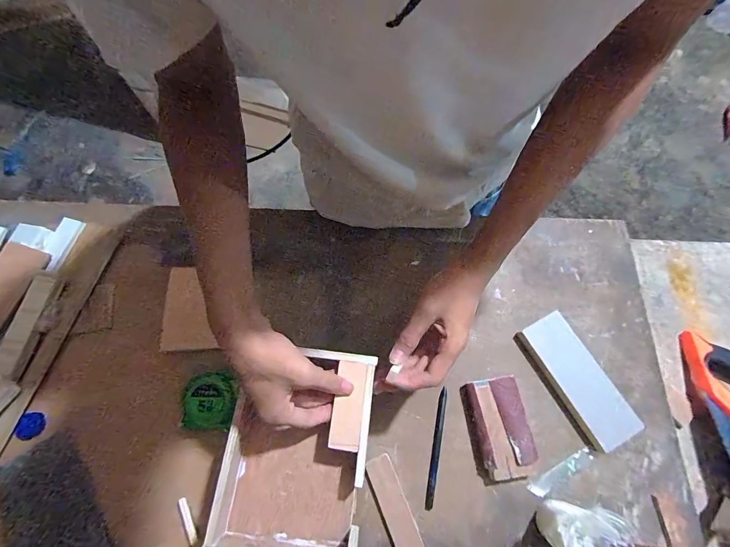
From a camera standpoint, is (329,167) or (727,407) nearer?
(329,167)

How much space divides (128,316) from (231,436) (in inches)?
10.37

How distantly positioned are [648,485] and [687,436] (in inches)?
5.11

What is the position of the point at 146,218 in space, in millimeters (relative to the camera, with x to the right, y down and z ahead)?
(-341, -86, 536)

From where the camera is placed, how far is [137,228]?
531 mm

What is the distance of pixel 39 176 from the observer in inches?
63.57

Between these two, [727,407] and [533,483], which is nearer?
[533,483]

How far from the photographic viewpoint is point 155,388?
0.448 meters

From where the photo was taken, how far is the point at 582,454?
0.432 m

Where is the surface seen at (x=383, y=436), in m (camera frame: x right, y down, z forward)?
(0.023, 0.207, 0.436)

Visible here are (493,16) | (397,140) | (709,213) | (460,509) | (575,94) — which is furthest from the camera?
(709,213)

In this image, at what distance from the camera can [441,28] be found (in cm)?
20.6

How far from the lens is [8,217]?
588mm

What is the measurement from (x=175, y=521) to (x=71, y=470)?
0.501 ft

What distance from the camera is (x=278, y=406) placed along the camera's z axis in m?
0.320

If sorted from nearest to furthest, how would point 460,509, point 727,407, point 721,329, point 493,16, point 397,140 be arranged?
point 493,16
point 397,140
point 460,509
point 727,407
point 721,329

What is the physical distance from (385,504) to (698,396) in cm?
47.1

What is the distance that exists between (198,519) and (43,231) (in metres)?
0.469

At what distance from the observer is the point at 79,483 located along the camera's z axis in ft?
1.395

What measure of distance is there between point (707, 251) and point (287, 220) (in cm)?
72.7

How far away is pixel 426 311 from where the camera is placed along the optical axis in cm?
34.6

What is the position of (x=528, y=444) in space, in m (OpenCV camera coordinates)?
(0.197, 0.207, 0.414)

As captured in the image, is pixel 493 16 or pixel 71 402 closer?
pixel 493 16
